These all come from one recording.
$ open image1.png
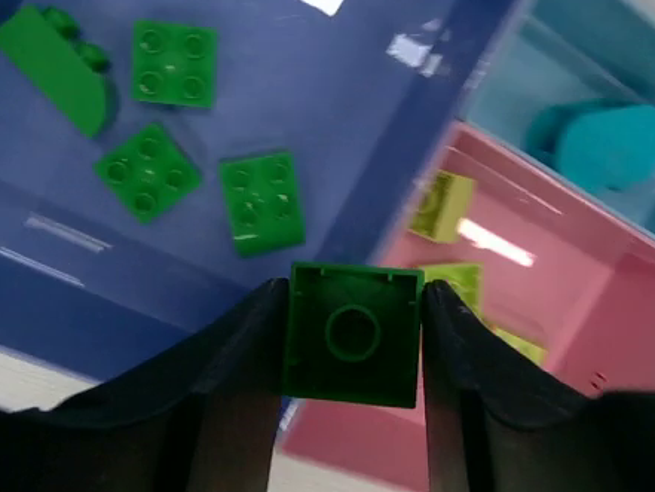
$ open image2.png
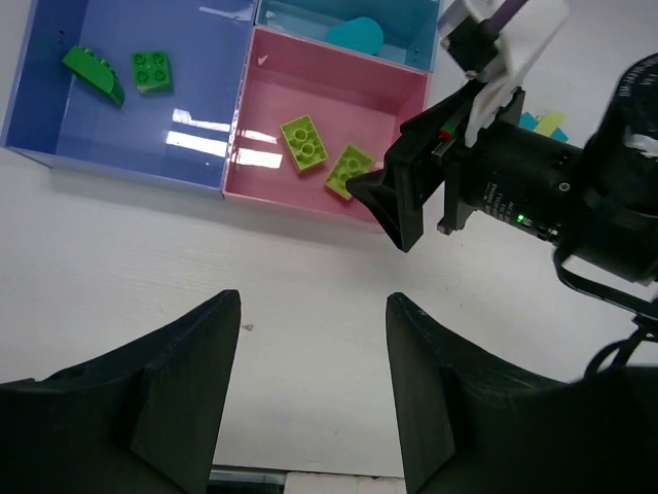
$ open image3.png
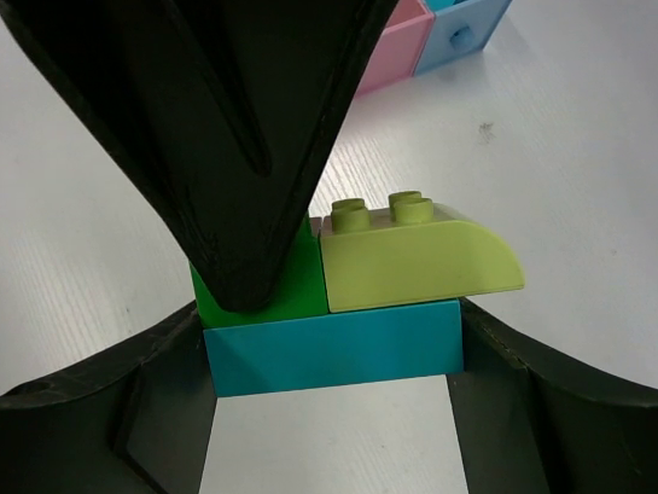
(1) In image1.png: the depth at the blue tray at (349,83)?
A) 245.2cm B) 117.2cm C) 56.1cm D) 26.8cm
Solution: D
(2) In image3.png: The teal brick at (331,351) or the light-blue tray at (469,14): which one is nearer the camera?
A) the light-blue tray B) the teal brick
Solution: B
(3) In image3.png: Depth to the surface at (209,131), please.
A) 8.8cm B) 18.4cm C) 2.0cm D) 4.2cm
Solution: A
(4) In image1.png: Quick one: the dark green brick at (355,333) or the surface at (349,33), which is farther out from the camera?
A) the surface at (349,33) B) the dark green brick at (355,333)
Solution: A
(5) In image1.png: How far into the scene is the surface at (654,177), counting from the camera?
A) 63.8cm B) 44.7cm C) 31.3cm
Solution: C
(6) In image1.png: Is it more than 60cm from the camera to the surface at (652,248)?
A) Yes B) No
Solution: B
